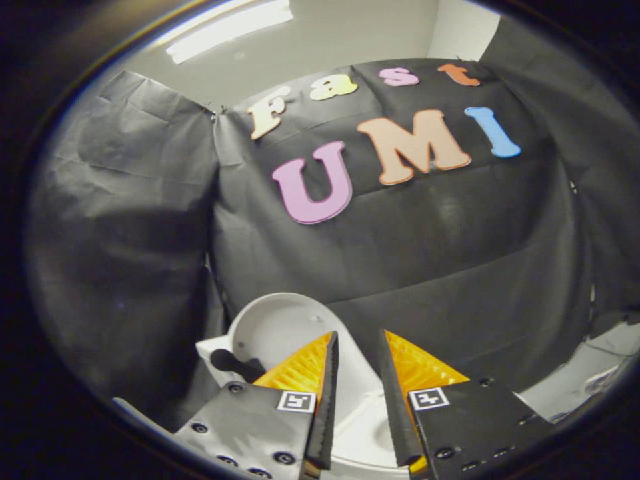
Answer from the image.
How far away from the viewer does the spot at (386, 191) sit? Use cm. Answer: 64.5
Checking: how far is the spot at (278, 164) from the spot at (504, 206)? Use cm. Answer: 83.8
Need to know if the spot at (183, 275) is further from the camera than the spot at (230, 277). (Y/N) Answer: N
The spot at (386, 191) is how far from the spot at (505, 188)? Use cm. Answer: 40.5
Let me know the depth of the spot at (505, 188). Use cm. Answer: 49.4
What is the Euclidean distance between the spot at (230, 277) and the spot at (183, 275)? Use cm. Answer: 20.9
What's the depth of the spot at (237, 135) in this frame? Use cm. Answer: 93.4
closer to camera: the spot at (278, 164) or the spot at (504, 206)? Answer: spot at (504, 206)
